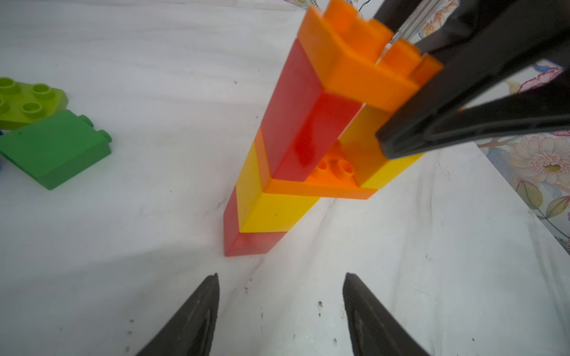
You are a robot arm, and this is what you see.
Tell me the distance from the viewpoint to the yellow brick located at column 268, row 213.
97 mm.
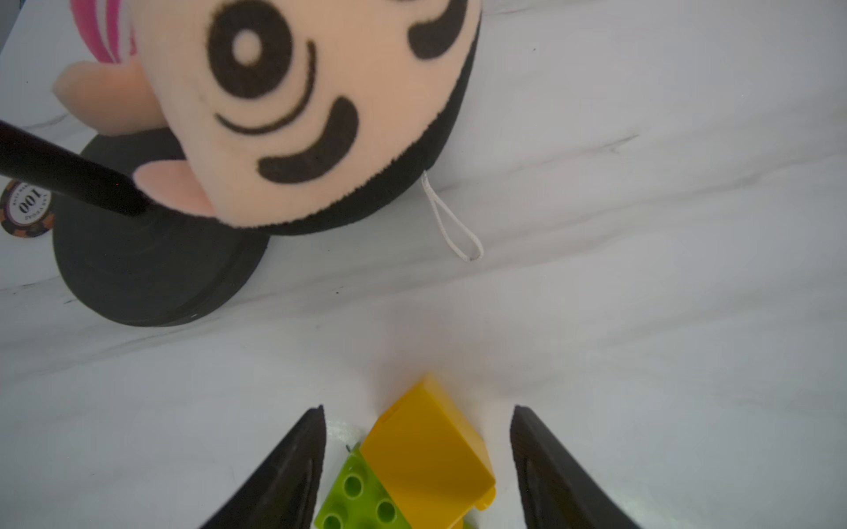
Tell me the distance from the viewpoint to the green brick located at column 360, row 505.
120 mm.
